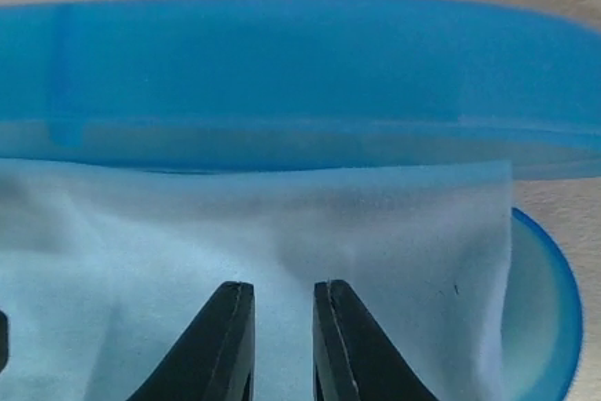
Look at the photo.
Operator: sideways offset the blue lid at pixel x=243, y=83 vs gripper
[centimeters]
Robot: left 0.4
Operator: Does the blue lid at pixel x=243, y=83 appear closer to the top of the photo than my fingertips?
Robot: Yes.
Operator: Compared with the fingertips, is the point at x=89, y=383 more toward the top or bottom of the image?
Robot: Bottom.
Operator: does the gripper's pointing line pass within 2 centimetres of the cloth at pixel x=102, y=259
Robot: No.
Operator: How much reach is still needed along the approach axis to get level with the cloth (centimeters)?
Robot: 2.4
